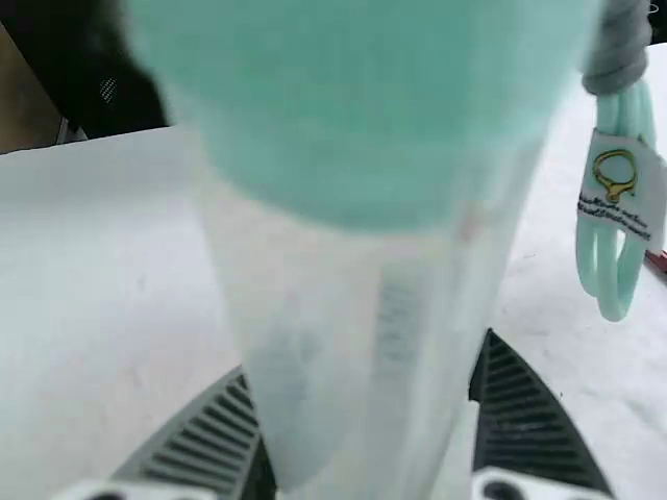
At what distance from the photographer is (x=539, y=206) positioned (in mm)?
329

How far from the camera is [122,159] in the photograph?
1.255 feet

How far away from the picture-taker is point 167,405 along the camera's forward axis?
0.234 m

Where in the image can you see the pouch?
(365,261)

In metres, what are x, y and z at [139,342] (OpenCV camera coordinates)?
(-0.107, 0.050, 0.261)

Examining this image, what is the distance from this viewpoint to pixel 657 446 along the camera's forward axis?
215 millimetres

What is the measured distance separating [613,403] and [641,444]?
0.021 meters

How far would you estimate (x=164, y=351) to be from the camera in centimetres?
25.6

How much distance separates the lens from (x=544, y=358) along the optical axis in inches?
9.79

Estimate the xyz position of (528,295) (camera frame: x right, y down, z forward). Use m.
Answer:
(0.114, 0.026, 0.277)

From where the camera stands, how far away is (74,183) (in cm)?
36.3

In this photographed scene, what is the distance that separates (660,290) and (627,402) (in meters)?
0.083

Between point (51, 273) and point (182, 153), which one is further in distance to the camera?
point (182, 153)

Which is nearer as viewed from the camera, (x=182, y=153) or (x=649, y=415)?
(x=649, y=415)

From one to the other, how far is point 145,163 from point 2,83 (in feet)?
2.705

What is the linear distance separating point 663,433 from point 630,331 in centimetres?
5.8

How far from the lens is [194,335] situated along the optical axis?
0.262m

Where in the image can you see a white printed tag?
(617,188)
